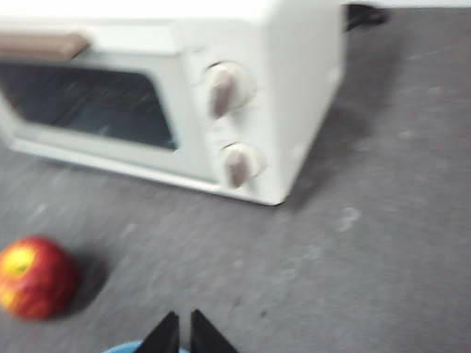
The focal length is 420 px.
The along-axis distance from the fingertips to the handle at (x=56, y=47) works out to 0.243 m.
The along-axis distance from the fingertips to the apple works out to 0.210 m.
In the left-right direction, the apple is displaced from the claw by 0.127 m to the left.
To reach the handle at (x=56, y=47), the hand has to go left.
To line up on the handle at (x=56, y=47), the camera view shows the gripper should go up.
